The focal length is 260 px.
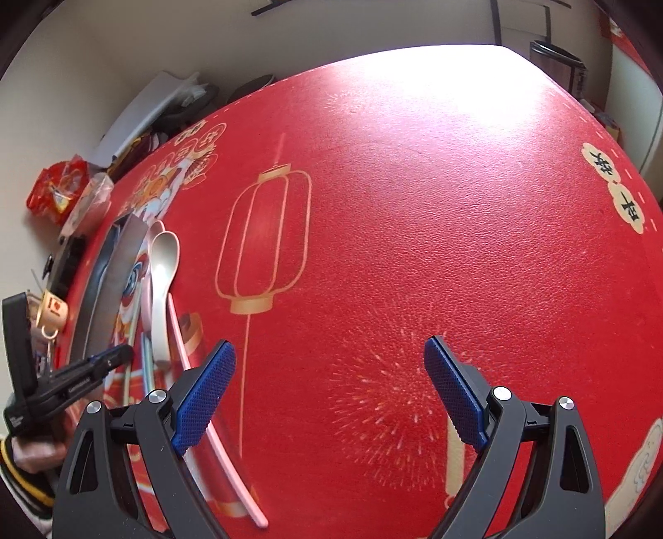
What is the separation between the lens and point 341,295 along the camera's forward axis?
0.534ft

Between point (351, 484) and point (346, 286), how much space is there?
124 mm

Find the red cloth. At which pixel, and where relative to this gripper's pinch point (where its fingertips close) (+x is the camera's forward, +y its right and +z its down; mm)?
(414,228), offset (35, 59, -68)

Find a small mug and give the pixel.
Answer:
(52, 309)

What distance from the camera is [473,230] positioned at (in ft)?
0.49

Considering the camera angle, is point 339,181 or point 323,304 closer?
point 323,304

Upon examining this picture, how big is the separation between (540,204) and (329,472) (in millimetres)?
230

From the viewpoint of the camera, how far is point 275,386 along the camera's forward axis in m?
0.15

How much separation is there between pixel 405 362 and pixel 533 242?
11.7 centimetres

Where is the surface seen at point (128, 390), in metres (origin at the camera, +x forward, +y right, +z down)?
(0.197, -0.218, 0.127)

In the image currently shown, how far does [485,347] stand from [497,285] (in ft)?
0.13

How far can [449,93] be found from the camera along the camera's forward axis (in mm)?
219

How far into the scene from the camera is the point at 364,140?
222mm

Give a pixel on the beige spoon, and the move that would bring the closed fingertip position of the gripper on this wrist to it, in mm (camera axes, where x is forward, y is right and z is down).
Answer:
[164, 282], offset (90, -164, -29)

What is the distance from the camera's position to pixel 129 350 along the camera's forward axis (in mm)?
208

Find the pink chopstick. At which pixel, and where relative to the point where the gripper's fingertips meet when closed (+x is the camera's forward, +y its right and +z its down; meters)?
(216, 435), offset (0.015, -0.080, 0.078)

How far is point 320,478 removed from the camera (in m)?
0.12

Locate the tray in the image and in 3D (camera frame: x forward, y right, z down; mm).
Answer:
[120, 270], at (266, -281, -7)

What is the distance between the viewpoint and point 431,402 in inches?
4.59

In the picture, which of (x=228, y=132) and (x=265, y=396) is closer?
(x=265, y=396)

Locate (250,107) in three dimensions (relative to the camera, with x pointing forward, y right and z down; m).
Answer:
(0.374, -0.137, -0.301)
